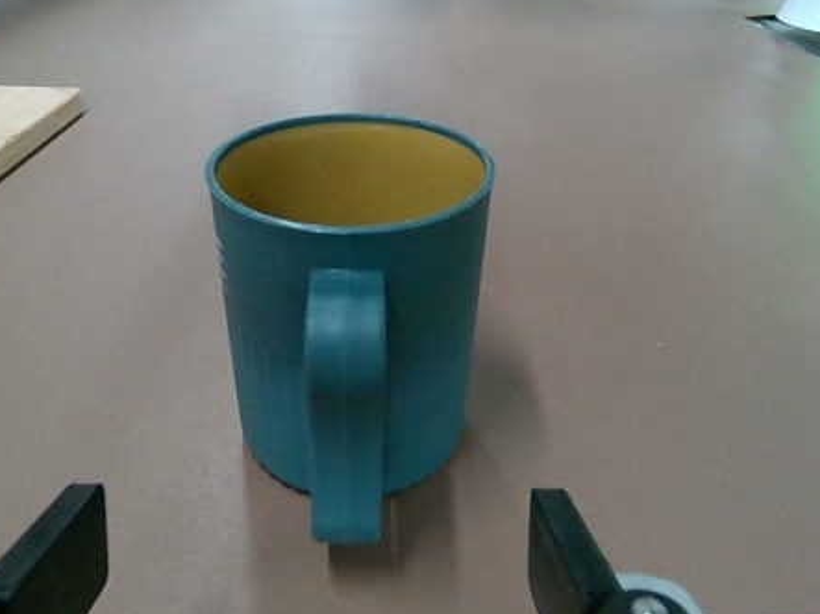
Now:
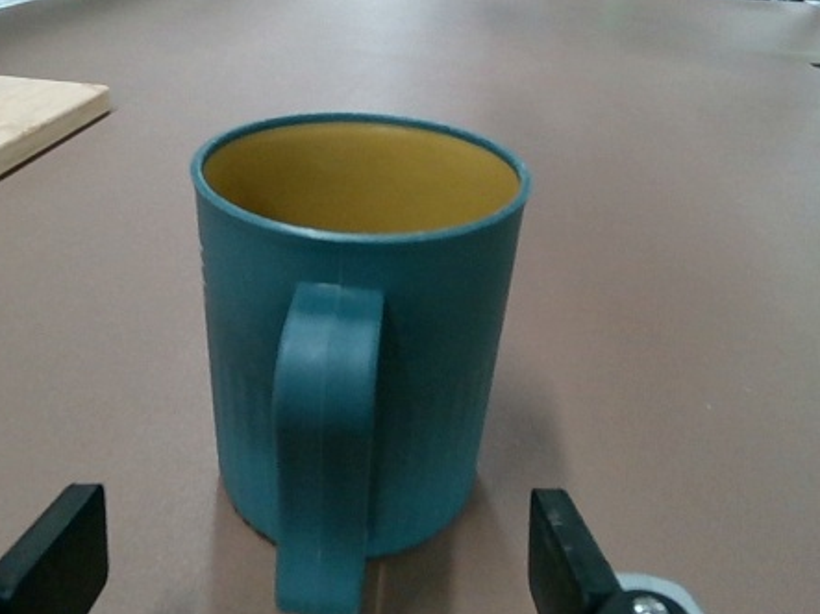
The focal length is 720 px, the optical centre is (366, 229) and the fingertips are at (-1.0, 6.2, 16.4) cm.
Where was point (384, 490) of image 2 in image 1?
[393, 438]
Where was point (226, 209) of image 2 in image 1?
[241, 211]
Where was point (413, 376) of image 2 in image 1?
[410, 340]
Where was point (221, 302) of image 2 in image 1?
[242, 291]
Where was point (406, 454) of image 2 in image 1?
[409, 406]
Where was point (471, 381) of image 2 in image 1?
[457, 342]
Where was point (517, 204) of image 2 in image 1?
[486, 189]
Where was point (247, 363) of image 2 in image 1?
[269, 340]
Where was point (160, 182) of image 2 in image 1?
[143, 178]
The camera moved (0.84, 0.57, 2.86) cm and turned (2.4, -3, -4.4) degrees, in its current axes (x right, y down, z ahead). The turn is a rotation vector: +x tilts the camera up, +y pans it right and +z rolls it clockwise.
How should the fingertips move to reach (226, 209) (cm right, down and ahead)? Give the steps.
Same point in image 1: (241, 211)
Lens distortion: small
Without the rotation = (241, 211) rotated by (-2.4, 3, 4.4) degrees = (280, 233)
Parallax in x = 280 - 226 = 54 px
Pixels from centre = 280 - 366 = -86 px
Depth = (focal length * move right - pixels from centre * move ahead) / parallax = (720 * 0.84 - (-86) * 2.86) / 54 = (604.8 - (-245.96)) / 54 = 850.76 / 54 = 15.8 cm
Right of the camera = (x - centre x) * depth / focal length = (226 - 366) * 15.8 / 720 = -3.1 cm
Down from the camera = (y - centre y) * depth / focal length = (209 - 229) * 15.8 / 720 = -0.4 cm
Offset = (right, down, depth) - fingertips = (-3.1, -0.4, 15.8) - (-1.0, 6.2, 16.4) = (-2.1, -6.6, -0.6) cm
Is that point where the fingertips would close? no
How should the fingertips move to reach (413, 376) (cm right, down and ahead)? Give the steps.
Same point in image 1: (410, 340)
Lens distortion: small
Without the rotation = (410, 340) rotated by (-2.4, 3, 4.4) degrees = (439, 376)
Parallax in x = 439 - 413 = 26 px
Pixels from centre = 439 - 366 = 73 px
Depth = (focal length * move right - pixels from centre * move ahead) / parallax = (720 * 0.84 - 73 * 2.86) / 26 = (604.8 - 208.78) / 26 = 396.02 / 26 = 15.2 cm
Right of the camera = (x - centre x) * depth / focal length = (413 - 366) * 15.2 / 720 = 1.0 cm
Down from the camera = (y - centre y) * depth / focal length = (376 - 229) * 15.2 / 720 = 3.1 cm
Offset = (right, down, depth) - fingertips = (1.0, 3.1, 15.2) - (-1.0, 6.2, 16.4) = (2.0, -3.1, -1.2) cm
Is that point where the fingertips would close? no
